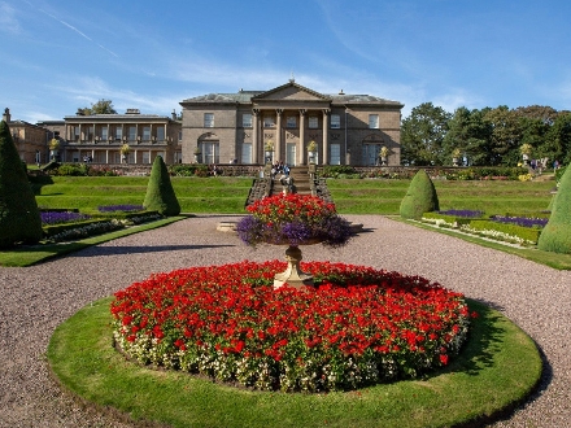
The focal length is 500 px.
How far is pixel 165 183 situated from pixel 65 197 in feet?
29.5

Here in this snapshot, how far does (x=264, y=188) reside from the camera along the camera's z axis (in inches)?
1482

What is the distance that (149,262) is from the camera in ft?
40.0

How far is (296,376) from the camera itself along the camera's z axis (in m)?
4.67

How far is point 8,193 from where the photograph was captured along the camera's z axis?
43.6 feet

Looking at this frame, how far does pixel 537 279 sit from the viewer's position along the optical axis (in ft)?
34.0

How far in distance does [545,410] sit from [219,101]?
51256 mm

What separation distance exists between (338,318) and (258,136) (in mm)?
47510

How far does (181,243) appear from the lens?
1602 centimetres

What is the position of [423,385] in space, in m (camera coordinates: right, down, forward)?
(1.35, 1.68, 4.82)

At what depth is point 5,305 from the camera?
8000 millimetres

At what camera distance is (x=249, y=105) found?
53833 millimetres

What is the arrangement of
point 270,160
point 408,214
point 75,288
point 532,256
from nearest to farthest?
1. point 75,288
2. point 532,256
3. point 408,214
4. point 270,160

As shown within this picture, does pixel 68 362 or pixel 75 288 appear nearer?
pixel 68 362

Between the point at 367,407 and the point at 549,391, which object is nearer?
the point at 367,407

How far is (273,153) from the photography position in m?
52.6

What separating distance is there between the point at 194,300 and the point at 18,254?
836cm

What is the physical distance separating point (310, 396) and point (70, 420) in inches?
85.1

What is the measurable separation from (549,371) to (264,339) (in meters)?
3.33

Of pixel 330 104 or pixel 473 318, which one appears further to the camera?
pixel 330 104

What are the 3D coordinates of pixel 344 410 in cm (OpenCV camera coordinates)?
(51, 171, 430)

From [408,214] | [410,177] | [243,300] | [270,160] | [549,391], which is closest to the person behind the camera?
[549,391]

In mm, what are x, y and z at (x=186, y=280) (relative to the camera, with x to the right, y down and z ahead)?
(-1504, 1014, 7584)
